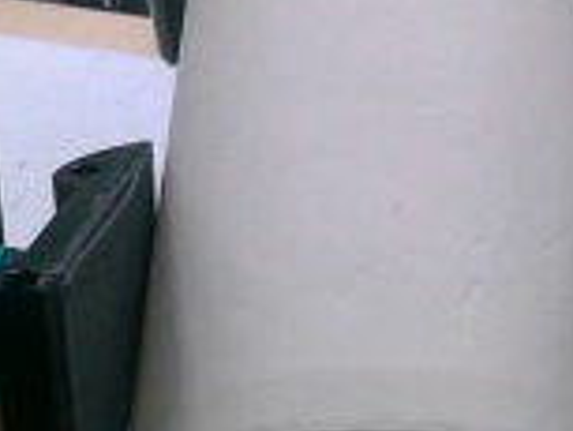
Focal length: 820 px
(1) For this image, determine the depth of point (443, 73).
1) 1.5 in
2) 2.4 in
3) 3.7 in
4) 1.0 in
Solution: 3
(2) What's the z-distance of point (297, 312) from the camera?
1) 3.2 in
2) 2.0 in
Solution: 1
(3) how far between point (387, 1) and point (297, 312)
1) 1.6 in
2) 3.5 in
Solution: 1
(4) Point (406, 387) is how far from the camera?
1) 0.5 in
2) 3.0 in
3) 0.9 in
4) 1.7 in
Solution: 2
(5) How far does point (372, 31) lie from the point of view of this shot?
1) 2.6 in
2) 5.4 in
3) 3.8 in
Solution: 3
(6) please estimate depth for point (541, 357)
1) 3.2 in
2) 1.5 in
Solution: 1
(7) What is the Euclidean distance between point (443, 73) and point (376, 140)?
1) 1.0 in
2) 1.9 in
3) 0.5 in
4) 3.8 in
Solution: 3
